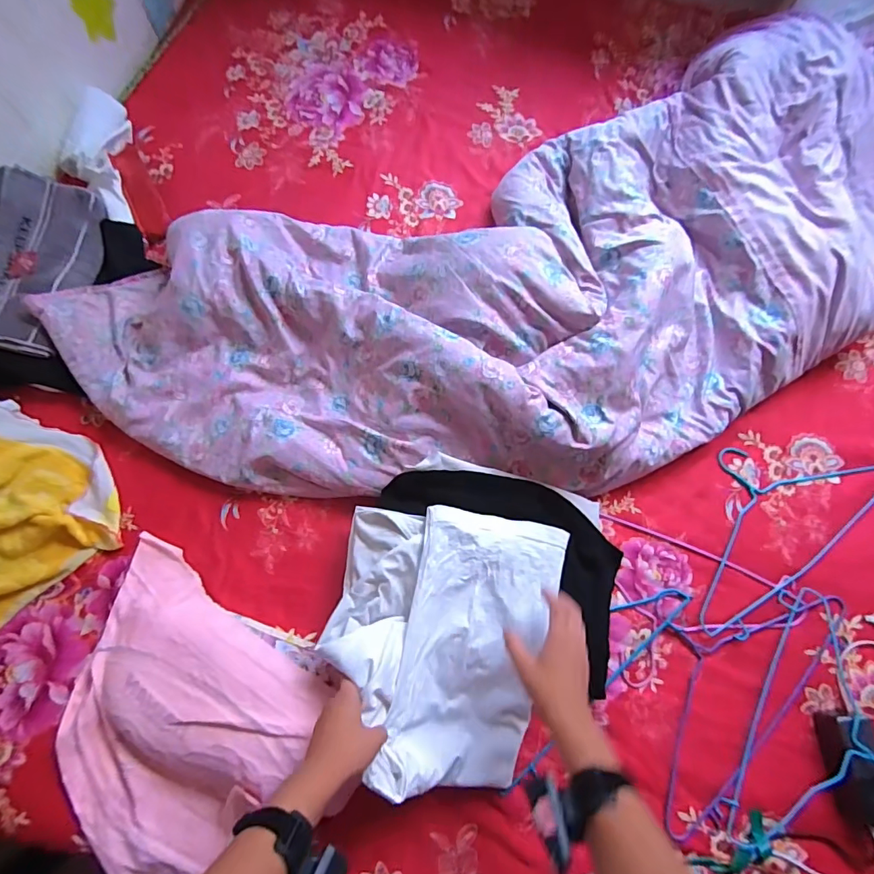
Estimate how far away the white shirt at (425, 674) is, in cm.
63.6
